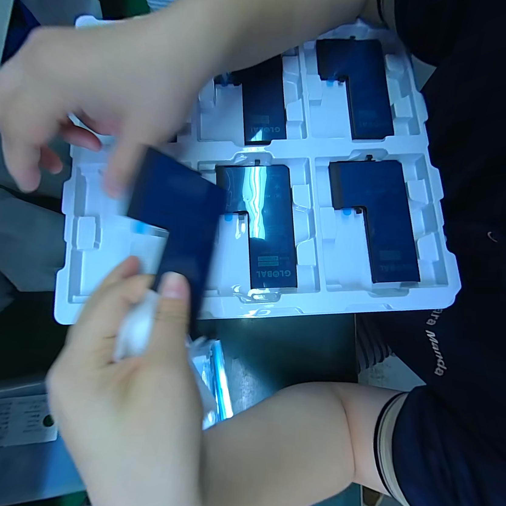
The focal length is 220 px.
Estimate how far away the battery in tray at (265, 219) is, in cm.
19.2
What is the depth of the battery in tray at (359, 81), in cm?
21.6
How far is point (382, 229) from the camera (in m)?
0.189
